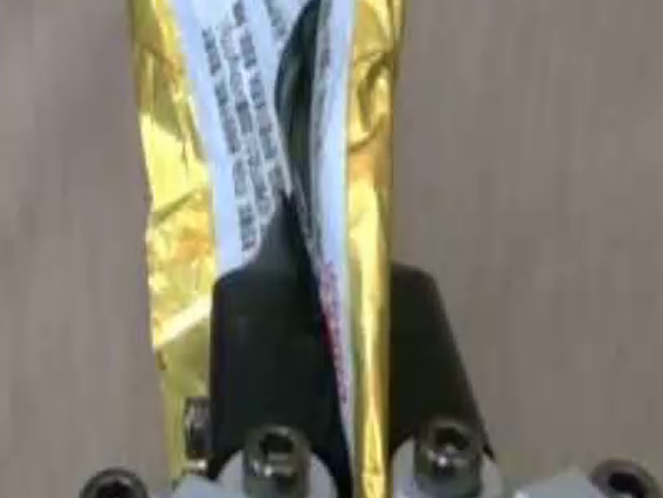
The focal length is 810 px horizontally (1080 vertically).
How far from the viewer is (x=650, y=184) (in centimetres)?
24.2

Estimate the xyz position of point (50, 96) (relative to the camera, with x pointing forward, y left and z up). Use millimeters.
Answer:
(298, 108, 44)

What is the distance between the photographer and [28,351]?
250 millimetres

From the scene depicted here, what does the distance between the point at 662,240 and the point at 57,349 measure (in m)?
0.181

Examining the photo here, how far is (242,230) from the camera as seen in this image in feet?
0.447

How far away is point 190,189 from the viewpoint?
0.471 feet

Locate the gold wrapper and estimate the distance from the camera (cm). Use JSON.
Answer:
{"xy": [253, 2], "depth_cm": 13.0}

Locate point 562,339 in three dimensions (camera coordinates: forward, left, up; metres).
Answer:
(0.226, -0.062, -0.018)

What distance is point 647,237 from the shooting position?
235mm

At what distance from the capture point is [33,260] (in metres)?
0.265

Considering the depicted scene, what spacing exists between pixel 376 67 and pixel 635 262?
14.5 centimetres

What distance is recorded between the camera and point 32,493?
22.8cm

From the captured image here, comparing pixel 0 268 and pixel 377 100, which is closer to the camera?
pixel 377 100

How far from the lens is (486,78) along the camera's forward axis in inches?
10.56

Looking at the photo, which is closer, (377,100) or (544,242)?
(377,100)

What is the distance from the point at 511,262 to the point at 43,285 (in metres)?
0.149

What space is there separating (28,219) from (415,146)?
0.442ft

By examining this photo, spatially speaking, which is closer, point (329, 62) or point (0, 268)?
point (329, 62)
